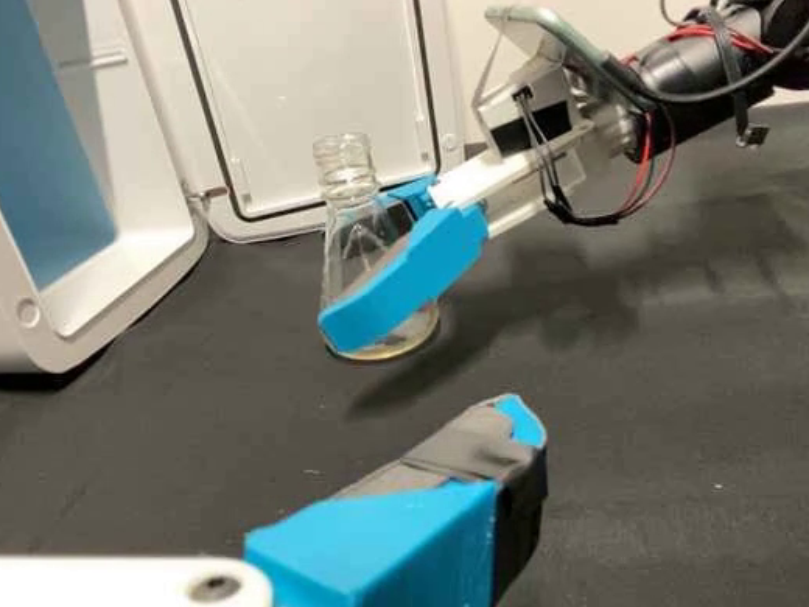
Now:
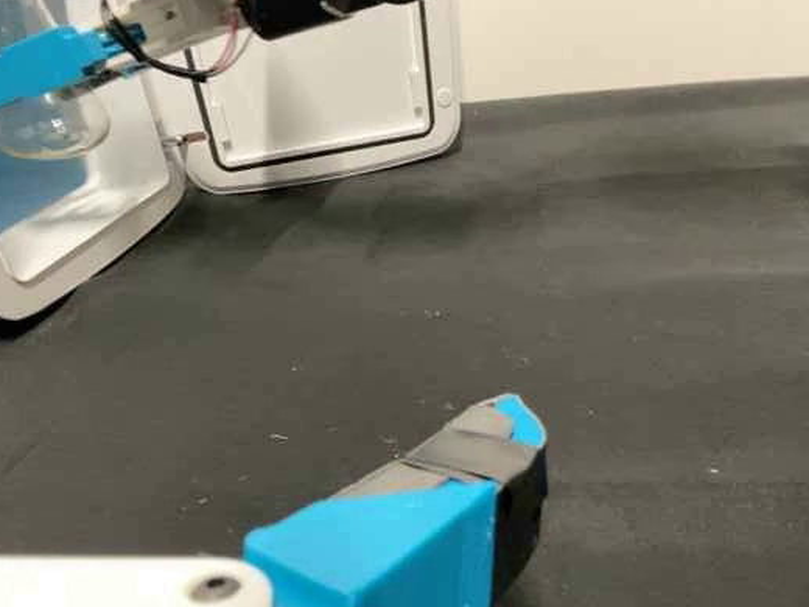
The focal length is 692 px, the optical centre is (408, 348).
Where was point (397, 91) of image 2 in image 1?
[403, 137]
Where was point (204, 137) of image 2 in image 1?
[225, 192]
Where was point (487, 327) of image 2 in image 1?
[500, 359]
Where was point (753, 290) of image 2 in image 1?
[751, 313]
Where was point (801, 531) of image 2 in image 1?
[802, 539]
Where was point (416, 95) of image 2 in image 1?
[422, 142]
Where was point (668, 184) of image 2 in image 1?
[666, 214]
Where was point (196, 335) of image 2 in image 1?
[226, 379]
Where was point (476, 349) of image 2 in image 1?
[490, 380]
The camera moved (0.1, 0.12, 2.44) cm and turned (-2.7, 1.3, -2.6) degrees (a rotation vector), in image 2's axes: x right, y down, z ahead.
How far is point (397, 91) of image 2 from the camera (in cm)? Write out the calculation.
In image 1: (403, 137)
Lens distortion: small
Corrected for the turn = (403, 137) rotated by (2.7, -1.3, 2.6) degrees = (398, 100)
Parallax in y = 100 - 91 = 9 px, too small to triangulate
Depth by eye: about 65.0 cm
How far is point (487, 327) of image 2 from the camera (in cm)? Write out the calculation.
In image 1: (500, 359)
Lens distortion: small
Corrected for the turn = (500, 359) rotated by (2.7, -1.3, 2.6) degrees = (484, 330)
Parallax in x = 484 - 487 = -3 px, too small to triangulate
Depth by eye: about 39.9 cm
